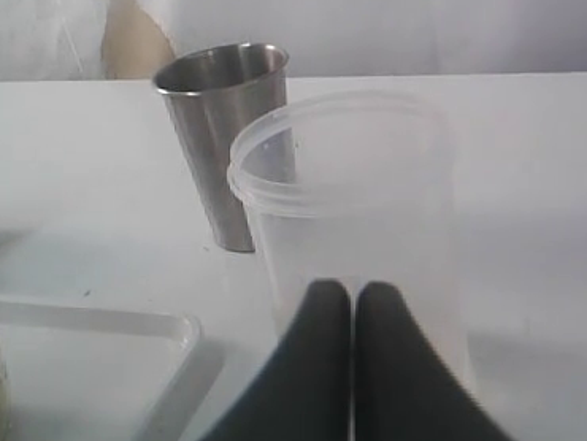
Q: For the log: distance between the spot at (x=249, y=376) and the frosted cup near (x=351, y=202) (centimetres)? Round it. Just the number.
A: 16
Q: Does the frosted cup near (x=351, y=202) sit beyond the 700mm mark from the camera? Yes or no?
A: No
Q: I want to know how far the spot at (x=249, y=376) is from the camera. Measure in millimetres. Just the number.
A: 430
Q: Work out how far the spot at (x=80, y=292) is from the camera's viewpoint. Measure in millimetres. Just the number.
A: 540
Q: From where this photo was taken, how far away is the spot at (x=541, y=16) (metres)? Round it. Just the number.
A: 0.75
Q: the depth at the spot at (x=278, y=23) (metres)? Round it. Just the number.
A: 0.87
